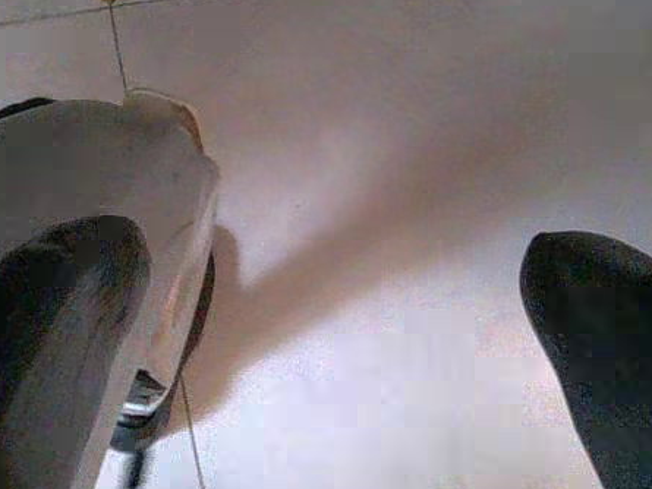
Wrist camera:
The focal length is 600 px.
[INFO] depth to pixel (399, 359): 58.9 cm.
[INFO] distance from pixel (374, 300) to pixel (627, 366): 50.3 cm.
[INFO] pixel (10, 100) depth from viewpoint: 49.6 cm.
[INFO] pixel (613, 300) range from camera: 8.1 cm.
